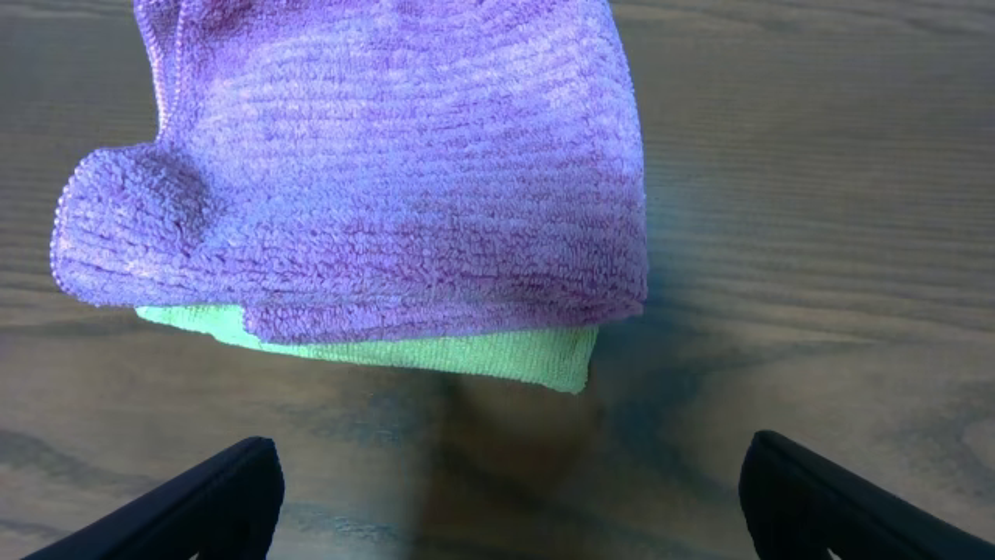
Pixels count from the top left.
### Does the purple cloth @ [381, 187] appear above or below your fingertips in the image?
above

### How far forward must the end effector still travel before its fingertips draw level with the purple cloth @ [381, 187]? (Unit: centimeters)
7.7 centimeters

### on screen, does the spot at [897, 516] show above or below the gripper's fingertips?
below

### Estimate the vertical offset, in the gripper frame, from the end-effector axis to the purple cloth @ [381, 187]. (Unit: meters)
0.031 meters up

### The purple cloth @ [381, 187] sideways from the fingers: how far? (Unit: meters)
0.035 meters left

